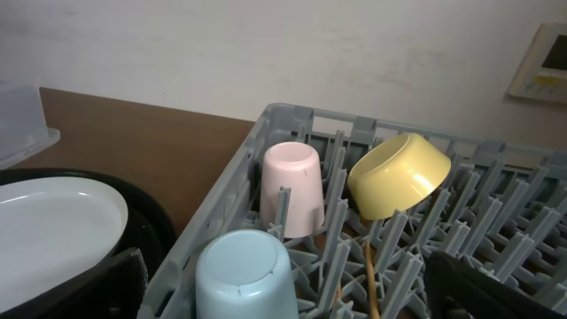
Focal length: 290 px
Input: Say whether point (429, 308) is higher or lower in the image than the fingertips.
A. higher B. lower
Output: B
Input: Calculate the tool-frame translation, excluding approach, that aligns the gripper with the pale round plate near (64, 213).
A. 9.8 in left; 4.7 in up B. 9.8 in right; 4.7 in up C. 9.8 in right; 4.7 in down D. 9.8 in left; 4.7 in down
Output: D
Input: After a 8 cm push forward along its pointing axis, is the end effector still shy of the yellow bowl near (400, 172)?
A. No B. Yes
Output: B
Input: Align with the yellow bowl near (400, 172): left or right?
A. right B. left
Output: A
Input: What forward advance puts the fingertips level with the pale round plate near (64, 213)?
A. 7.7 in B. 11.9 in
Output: A
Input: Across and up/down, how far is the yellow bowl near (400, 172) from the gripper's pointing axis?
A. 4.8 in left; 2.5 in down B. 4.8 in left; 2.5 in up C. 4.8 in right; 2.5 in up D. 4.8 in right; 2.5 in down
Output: D
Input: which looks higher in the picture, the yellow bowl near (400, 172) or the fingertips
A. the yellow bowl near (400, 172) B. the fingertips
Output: A
